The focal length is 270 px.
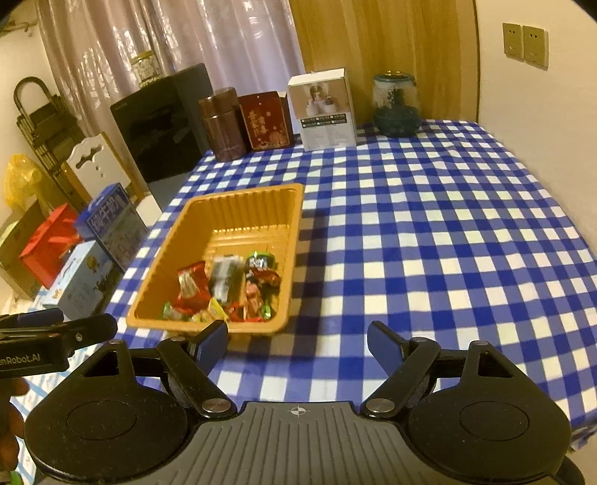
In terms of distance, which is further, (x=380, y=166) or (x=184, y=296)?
(x=380, y=166)

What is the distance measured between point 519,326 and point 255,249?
405 mm

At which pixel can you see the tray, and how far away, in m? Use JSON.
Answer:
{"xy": [243, 194], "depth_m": 0.462}

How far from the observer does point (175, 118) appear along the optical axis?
2.670 ft

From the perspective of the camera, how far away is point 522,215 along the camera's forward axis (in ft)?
1.22

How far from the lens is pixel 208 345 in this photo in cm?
10.0

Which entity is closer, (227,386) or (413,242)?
(227,386)

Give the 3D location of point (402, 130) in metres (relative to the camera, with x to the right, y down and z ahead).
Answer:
(0.265, -0.322, 0.617)

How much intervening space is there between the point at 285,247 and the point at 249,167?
33.1 cm

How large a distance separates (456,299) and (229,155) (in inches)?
25.67

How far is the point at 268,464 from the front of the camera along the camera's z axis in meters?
0.04

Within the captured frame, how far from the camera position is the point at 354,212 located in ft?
1.53

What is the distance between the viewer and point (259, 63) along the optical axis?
1.29 m

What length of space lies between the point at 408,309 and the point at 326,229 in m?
0.19

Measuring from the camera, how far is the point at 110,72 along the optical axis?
122.3 cm

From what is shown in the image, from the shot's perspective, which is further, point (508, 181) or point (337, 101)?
point (337, 101)

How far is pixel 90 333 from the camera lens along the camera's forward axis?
0.14 m

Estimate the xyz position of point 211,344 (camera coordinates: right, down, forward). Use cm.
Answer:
(-3.4, 3.4, 10.3)
